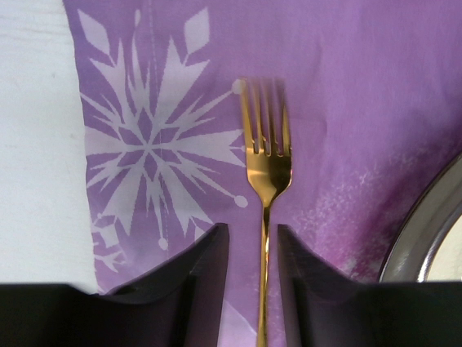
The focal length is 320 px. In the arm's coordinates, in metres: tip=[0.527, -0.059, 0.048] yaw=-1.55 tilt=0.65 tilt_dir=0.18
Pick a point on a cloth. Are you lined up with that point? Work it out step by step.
Cloth: pixel (396, 79)
Going straight down, the gripper lands at: (256, 217)
Gap right in the image ≈ 0.063 m
Gap up in the image ≈ 0.067 m
Image right, in the arm's axes = (cos(yaw), sin(yaw)) = (cos(-1.55), sin(-1.55)) = (0.021, -1.000)
Image up, in the arm's axes = (-sin(yaw), cos(yaw)) = (1.000, 0.021)
Move = gap right * image right + gap up * image up = 0.063 * (0.021, -1.000) + 0.067 * (1.000, 0.021) = (0.068, -0.062) m
Goal = tip + move = (0.527, -0.059) + (0.068, -0.062) = (0.595, -0.121) m
Distance to move = sqrt(0.068^2 + (-0.062)^2) = 0.092 m
Lined up (within 0.02 m)? 0.092 >= 0.02, so no
